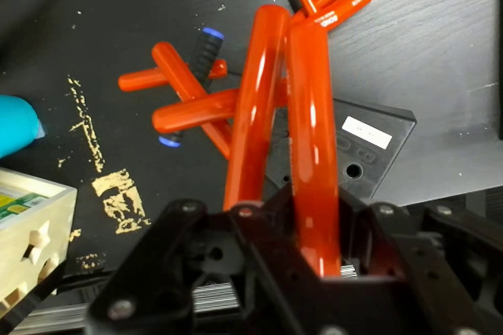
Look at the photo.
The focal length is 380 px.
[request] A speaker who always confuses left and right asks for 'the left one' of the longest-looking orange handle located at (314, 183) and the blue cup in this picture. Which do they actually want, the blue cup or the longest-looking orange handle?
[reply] The longest-looking orange handle.
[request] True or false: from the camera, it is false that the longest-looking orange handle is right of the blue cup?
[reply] False.
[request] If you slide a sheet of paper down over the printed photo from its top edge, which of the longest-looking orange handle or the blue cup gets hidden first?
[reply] The blue cup.
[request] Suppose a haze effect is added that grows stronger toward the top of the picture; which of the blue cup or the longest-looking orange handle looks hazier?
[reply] The blue cup.
